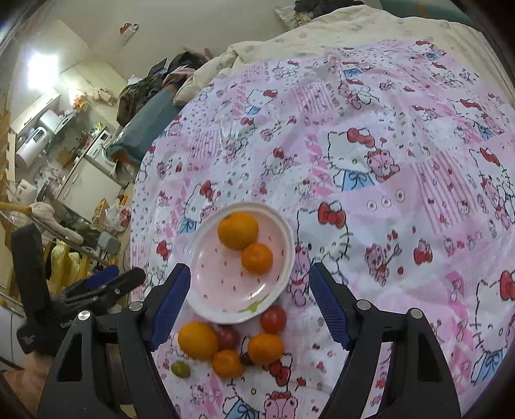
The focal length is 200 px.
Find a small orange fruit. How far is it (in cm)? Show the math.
Position in the image: (238, 228)
Edges: (220, 241), (255, 219)
Size in pixels = √((255 - 220)² + (241 - 219)²) = 41 px
True size ≈ 6.2 cm
Distance = focal length · true size / size in pixels = 200 · 6.2 / 41 = 30.2 cm
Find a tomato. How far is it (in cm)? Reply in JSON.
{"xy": [274, 317], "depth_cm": 21.3}
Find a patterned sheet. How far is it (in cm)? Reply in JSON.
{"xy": [381, 149], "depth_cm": 25.0}
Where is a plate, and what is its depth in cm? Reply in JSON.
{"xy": [226, 294], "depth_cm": 28.8}
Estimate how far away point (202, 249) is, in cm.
34.7
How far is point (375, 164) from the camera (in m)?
0.25
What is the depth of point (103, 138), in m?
2.09
